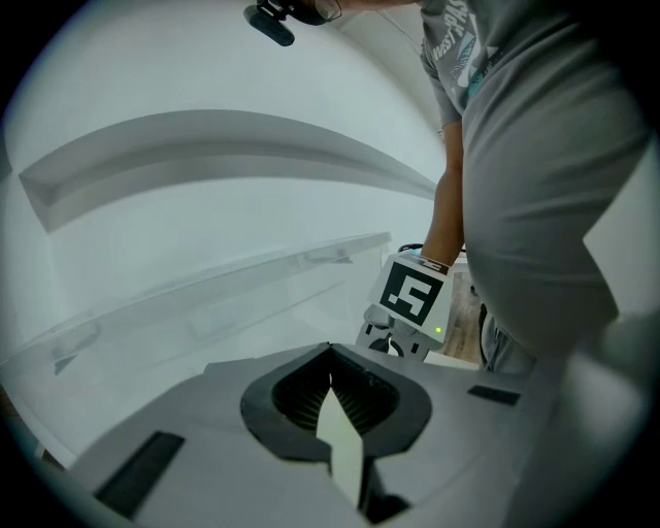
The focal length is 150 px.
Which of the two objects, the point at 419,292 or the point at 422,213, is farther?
the point at 422,213

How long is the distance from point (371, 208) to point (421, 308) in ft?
2.87

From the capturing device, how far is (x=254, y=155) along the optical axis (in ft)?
1.53

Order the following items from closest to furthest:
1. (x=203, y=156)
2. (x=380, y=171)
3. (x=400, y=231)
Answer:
(x=203, y=156)
(x=380, y=171)
(x=400, y=231)

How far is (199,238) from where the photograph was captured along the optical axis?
38.8 cm

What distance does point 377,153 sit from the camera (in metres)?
0.72

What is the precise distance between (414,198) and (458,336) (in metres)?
1.34

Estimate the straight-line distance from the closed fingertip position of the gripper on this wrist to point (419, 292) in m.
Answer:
0.08

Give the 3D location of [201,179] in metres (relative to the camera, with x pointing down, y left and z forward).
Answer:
(-0.268, 0.406, 0.371)

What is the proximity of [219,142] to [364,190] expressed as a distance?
751mm

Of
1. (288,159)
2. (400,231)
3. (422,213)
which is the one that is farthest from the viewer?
(422,213)

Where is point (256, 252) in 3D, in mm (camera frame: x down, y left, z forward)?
(-44, 256, 507)

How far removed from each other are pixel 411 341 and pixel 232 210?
571 millimetres

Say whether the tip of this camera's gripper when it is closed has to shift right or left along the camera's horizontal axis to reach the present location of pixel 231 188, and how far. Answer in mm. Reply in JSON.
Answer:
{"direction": "left", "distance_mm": 335}

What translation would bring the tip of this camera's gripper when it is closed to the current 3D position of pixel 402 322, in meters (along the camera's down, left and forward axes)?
(0.011, -0.073, 0.049)

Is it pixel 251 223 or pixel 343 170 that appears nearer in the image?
pixel 251 223

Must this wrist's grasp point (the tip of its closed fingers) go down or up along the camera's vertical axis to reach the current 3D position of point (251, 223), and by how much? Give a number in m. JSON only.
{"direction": "up", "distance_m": 0.195}

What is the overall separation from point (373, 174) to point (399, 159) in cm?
20.9

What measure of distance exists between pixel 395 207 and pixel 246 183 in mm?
1020

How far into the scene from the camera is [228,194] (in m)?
0.43

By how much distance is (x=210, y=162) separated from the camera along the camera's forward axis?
0.38m

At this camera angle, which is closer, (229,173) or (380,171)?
(229,173)

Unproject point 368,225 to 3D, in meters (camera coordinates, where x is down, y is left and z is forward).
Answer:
(-0.232, -0.224, 0.883)

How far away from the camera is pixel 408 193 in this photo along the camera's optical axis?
4.183 ft

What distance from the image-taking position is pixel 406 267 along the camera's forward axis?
0.454 ft

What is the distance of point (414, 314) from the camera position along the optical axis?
5.39 inches

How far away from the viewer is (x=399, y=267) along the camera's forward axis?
0.470 ft
